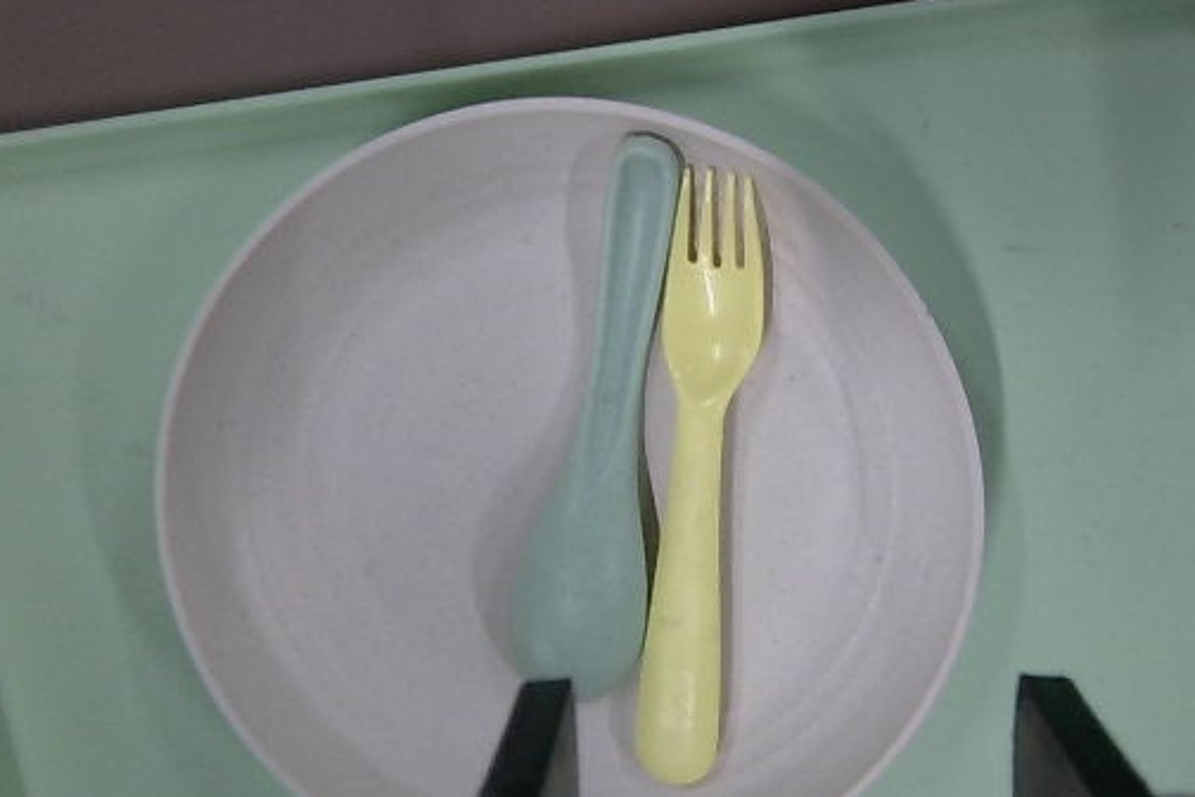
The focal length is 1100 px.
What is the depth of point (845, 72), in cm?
27.2
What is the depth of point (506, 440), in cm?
28.1
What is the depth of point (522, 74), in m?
0.268
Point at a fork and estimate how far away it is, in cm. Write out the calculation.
Location: (714, 276)
Endpoints: (670, 780), (725, 173)
Apparent size = √((725 - 670)² + (780 - 173)²) = 609 px
Real size ≈ 15.8 cm
Depth = focal length · real size / apparent size = 1100 · 15.8 / 609 = 28.5 cm
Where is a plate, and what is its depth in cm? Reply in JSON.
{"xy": [371, 406], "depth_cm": 27.9}
